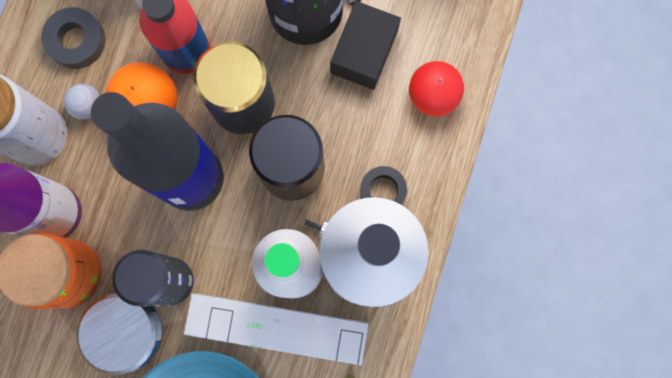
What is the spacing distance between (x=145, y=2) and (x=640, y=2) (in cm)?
141.8

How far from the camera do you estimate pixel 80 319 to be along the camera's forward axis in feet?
2.61

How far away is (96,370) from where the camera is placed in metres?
0.82

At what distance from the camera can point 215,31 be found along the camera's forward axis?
877 millimetres

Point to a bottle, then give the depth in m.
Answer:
(373, 252), 0.528 m

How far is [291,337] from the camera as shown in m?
0.79

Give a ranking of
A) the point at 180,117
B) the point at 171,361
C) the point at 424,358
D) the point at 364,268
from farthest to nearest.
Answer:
the point at 424,358, the point at 171,361, the point at 180,117, the point at 364,268

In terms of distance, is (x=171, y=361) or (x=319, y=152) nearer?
(x=319, y=152)

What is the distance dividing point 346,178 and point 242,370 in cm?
23.9

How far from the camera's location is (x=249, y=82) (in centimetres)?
75.4

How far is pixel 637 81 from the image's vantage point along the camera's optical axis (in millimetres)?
1762

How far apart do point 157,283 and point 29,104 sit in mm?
228

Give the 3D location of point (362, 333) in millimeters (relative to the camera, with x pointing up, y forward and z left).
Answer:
(-152, 788, -28)

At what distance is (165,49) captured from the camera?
78.5 cm

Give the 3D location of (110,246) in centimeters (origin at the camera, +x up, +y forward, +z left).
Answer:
(-6.4, 84.1, 25.3)

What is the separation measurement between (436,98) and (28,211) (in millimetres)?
429

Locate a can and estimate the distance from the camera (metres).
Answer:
[118, 335], 0.791 metres

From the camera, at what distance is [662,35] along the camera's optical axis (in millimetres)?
1778
